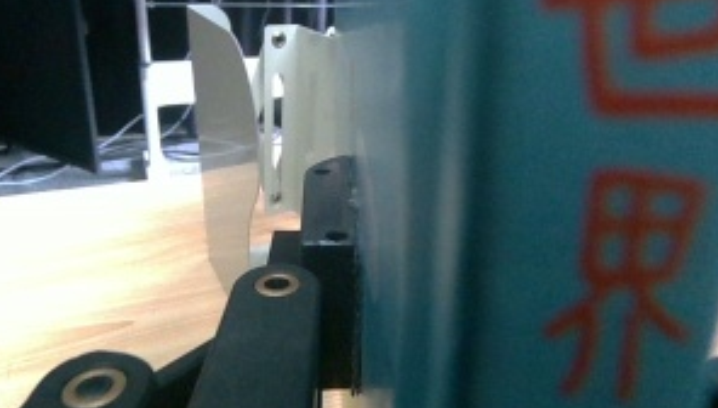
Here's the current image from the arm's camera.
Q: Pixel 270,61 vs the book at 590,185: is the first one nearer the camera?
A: No.
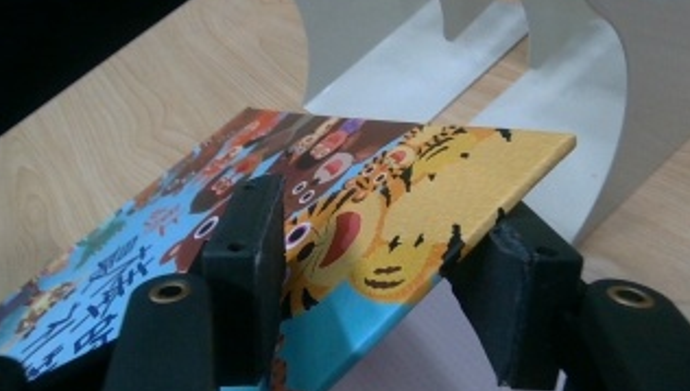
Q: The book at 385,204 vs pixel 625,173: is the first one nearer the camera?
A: Yes.
